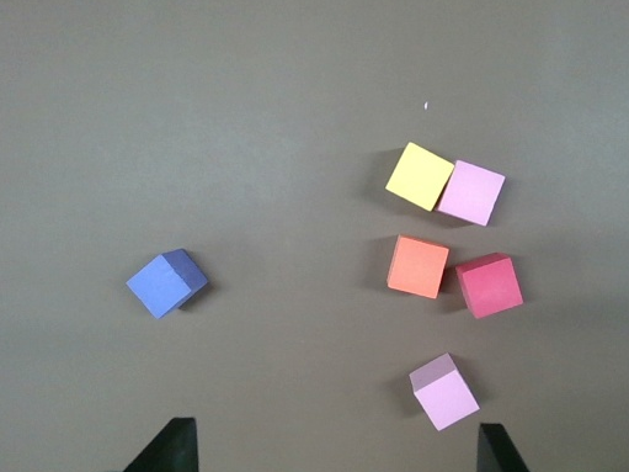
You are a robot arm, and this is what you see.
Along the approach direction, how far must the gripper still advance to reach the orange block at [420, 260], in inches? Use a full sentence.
Along the tool axis, the orange block at [420, 260] sits beyond the tool tip by 16 inches.
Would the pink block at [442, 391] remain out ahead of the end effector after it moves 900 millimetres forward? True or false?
False.
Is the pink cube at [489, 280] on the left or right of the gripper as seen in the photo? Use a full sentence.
To grasp the pink cube at [489, 280], the jaws have to slide right.
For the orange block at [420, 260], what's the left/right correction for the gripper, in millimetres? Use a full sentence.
I need to move sideways to line up with the orange block at [420, 260], and the move is 72 millimetres right.
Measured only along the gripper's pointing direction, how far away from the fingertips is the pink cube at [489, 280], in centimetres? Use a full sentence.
Looking down the gripper's axis, the fingertips are behind the pink cube at [489, 280] by 41 centimetres.
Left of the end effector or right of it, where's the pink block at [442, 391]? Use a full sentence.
In the photo, the pink block at [442, 391] is found to the right of the gripper.
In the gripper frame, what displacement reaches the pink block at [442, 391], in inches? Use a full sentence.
The hand-frame displacement from the fingertips to the pink block at [442, 391] is 4 inches right, 5 inches down and 16 inches forward.
